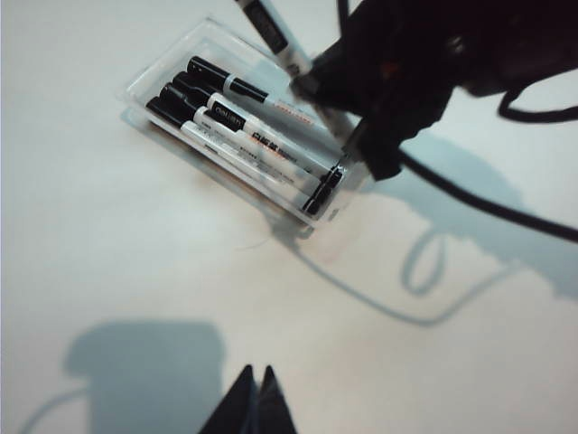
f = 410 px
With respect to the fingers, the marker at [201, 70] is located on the left.
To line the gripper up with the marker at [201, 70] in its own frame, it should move 61 mm left and 29 mm up.
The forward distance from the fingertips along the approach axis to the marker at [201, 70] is 243 mm.
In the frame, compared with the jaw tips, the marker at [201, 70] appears higher.
